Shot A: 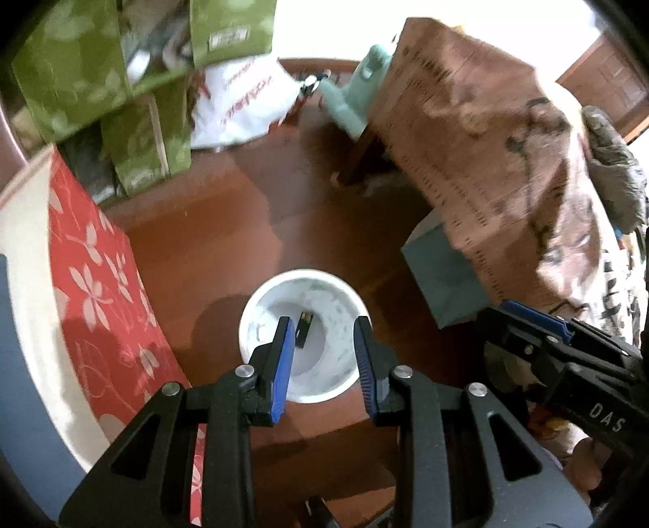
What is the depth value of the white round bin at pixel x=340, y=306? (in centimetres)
39.0 cm.
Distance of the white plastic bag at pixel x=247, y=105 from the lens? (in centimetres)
50.4 cm.
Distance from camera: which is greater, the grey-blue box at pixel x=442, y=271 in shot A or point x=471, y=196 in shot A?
The grey-blue box at pixel x=442, y=271 in shot A.
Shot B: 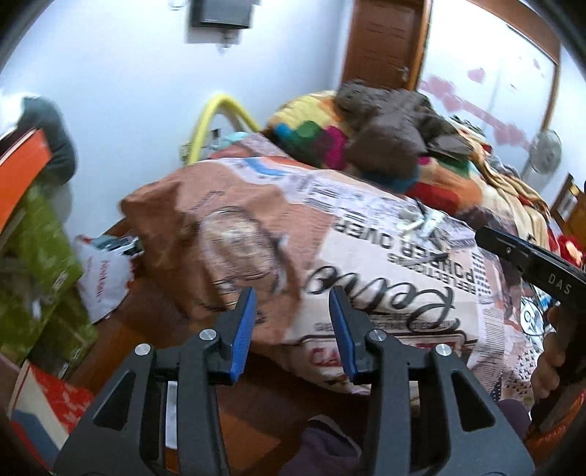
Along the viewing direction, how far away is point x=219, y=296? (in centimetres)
33.5 cm.
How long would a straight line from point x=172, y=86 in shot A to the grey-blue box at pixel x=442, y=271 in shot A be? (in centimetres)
68.5 cm.
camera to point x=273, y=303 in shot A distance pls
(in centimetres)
47.4 cm.
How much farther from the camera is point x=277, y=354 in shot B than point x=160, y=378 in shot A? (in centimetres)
7.9 cm.
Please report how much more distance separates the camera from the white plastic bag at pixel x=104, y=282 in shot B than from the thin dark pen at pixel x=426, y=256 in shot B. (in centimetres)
21.1 cm.
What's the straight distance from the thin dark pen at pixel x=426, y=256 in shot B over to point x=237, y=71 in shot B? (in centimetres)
143.8 cm.
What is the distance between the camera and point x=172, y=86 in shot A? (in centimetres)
30.4 cm.
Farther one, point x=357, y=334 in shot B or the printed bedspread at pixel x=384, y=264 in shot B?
The printed bedspread at pixel x=384, y=264 in shot B.
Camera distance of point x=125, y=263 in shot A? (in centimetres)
34.2 cm.
